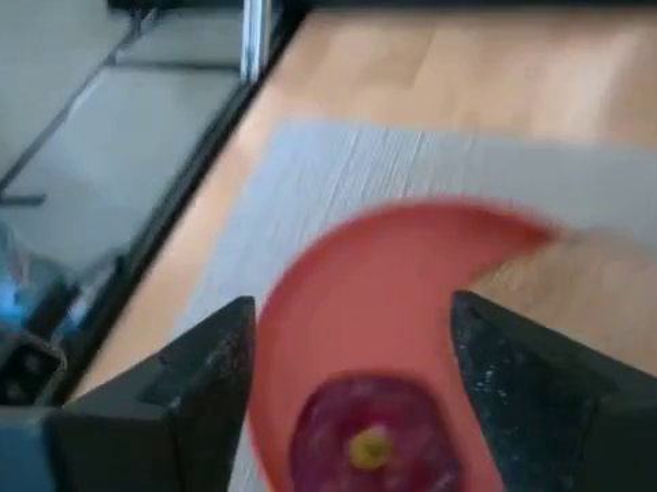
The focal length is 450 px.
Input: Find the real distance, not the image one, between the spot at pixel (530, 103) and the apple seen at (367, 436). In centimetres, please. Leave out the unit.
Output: 29.3
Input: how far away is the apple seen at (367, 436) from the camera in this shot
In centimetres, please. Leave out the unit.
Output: 15.9
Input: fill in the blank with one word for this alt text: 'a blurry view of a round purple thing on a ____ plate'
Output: red
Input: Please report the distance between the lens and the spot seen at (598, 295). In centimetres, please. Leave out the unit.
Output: 21.0
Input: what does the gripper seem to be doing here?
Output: handling something at a plate
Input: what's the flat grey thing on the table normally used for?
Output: it looks like a placemat, which protects the table under dishes.
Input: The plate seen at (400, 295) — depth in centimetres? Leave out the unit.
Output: 26.2
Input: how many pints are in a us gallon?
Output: 8 pints
